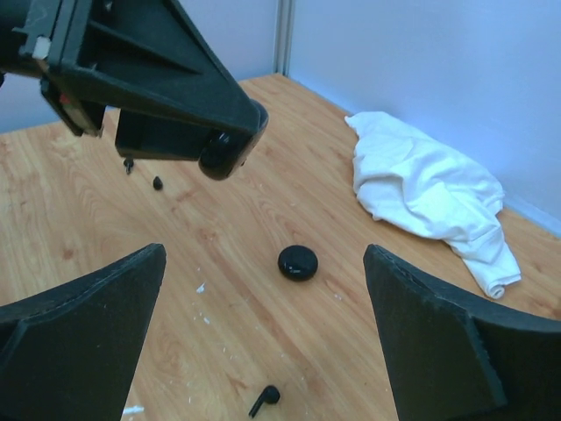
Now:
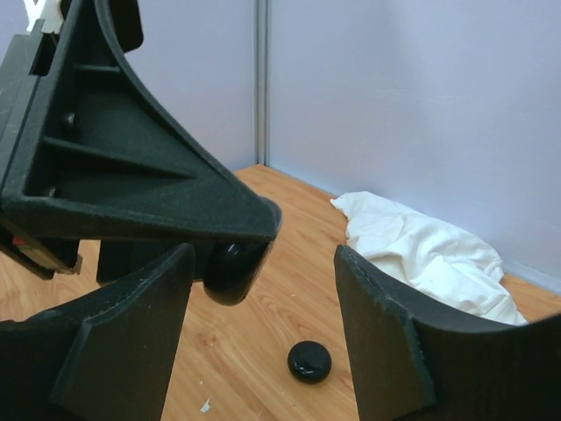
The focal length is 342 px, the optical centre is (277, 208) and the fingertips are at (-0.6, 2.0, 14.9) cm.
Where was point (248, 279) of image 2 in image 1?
[233, 159]
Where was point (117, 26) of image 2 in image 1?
out of view
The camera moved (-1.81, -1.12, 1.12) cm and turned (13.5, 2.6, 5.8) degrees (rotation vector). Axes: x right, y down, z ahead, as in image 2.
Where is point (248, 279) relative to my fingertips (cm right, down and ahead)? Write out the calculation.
Match in image 1: (233, 159)
Lens distortion: small
Without the rotation = (233, 159) rotated by (-13.5, -2.6, -5.8) degrees = (217, 245)
Parallax in y = 245 − 279 = -34 px
Pixels from centre = 245 − 208 = 37 px
Depth = (focal length × move down − pixels from centre × move ahead) / parallax = (342 × (-1.12) − 37 × 1.12) / (-34) = (-383.04 − 41.44) / (-34) = -424.48 / (-34) = 12.5 cm
Right of the camera = (x − centre x) × depth / focal length = (248 − 277) × 12.5 / 342 = -1.1 cm
Down from the camera = (y − centre y) × depth / focal length = (279 − 208) × 12.5 / 342 = 2.6 cm
From the fingertips = (right, down, depth) − fingertips = (-1.1, 2.6, 12.5) − (-0.6, 2.0, 14.9) = (-0.5, 0.6, -2.4) cm
Would closing now pinch that exact spot? maybe
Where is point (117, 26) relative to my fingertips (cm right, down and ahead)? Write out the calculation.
Match in image 1: out of view, so can't triangulate
Estimated depth ≈ 19.1 cm
Right of the camera ≈ -9.1 cm
Down from the camera ≈ -10.3 cm
From the fingertips = (right, down, depth) − fingertips = (-9.1, -10.3, 19.1) − (-0.6, 2.0, 14.9) = (-8.5, -12.3, 4.2) cm
Would closing now pinch that exact spot? no
